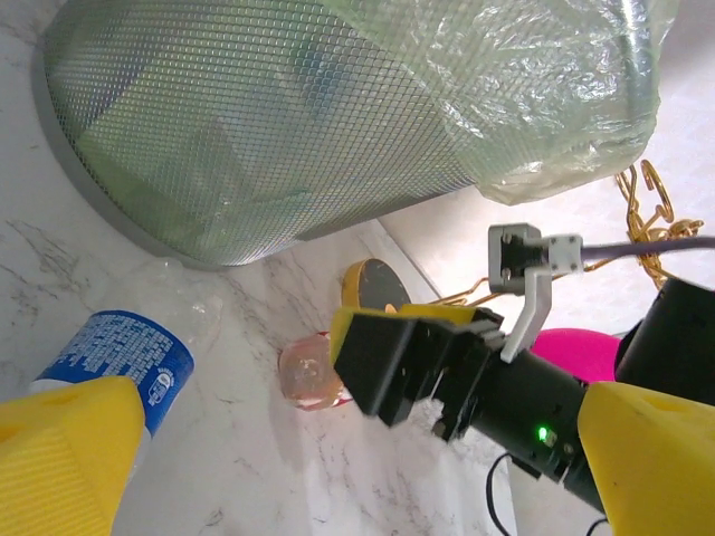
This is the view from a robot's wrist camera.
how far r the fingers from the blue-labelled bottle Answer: 144 millimetres
